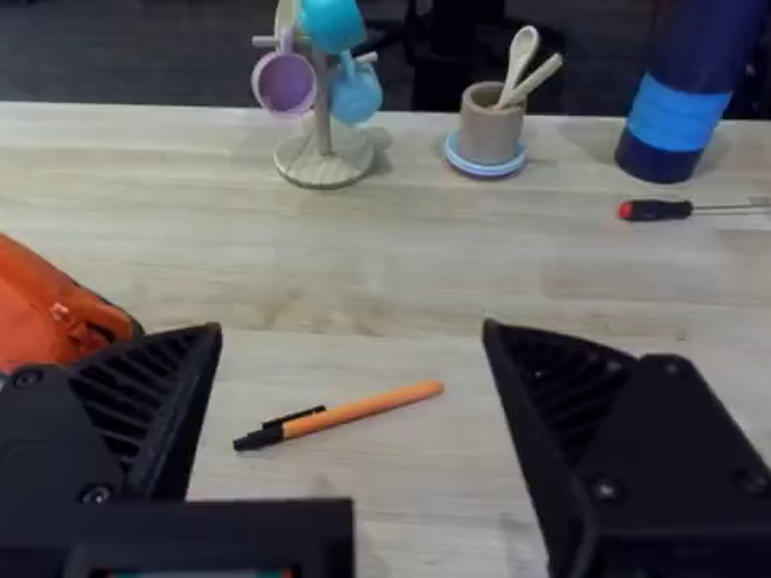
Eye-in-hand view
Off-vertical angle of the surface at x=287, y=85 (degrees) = 1 degree
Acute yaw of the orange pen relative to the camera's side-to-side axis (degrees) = 20 degrees
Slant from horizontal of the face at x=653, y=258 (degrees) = 0 degrees
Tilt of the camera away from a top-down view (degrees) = 42 degrees
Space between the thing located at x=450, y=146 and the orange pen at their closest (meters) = 0.24 meters
